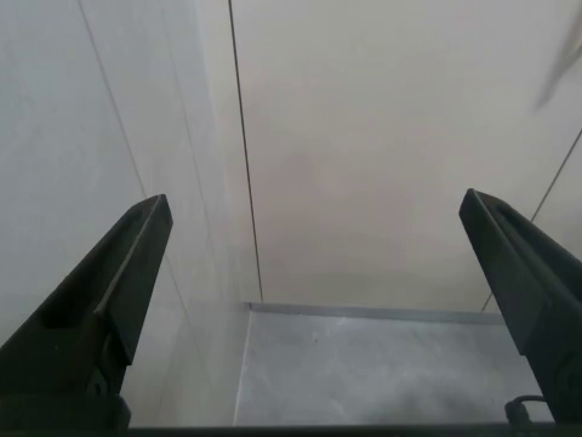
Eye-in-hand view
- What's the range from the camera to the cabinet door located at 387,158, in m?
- 0.479 m.
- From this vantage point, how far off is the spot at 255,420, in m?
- 0.657 m.
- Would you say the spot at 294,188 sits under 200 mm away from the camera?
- No.
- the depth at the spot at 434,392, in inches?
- 27.0 in.
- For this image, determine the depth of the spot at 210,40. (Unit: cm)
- 39.8 cm.
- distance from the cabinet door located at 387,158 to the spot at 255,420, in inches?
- 18.9 in.
